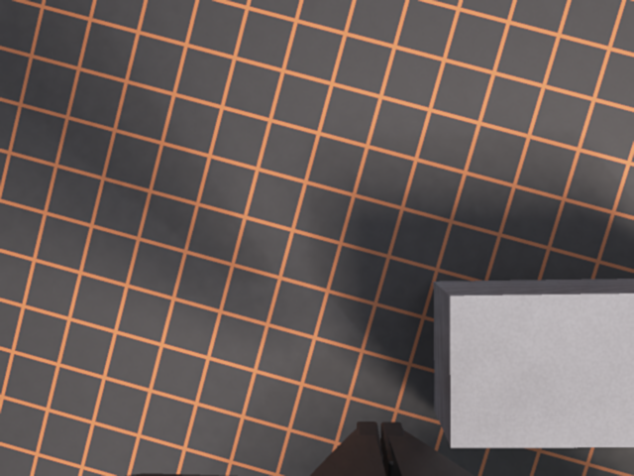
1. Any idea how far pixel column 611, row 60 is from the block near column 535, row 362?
83 mm
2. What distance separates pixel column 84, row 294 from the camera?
The camera is 161 mm from pixel column 84, row 294.
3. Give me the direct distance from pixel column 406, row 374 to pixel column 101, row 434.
It's about 89 mm.
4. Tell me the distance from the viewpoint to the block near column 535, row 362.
133 mm or so.
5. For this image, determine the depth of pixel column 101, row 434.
About 163 mm from the camera.
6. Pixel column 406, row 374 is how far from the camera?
Roughly 158 mm.
